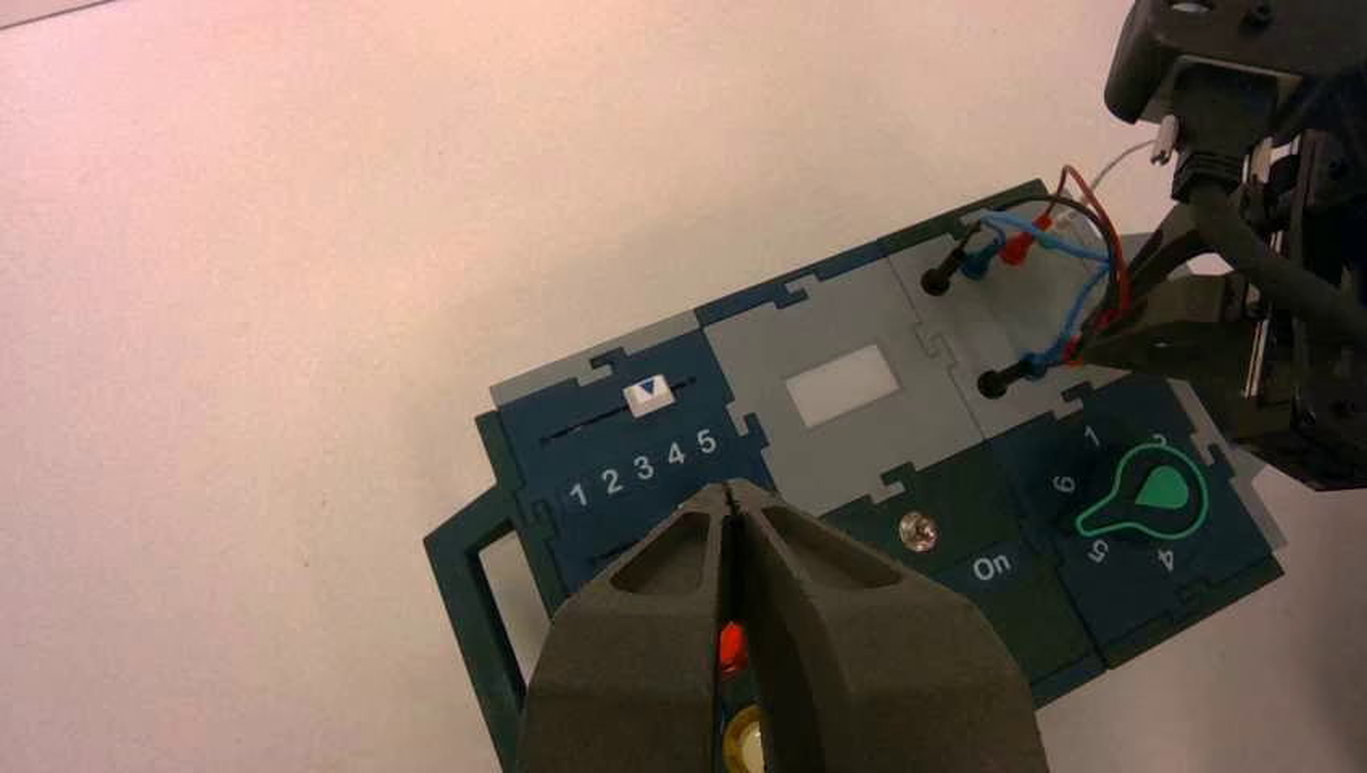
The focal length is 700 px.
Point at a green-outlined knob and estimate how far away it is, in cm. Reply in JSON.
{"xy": [1155, 503], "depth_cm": 29.9}
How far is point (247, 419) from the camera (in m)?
0.38
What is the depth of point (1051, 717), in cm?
37.4
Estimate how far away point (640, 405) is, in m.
0.31
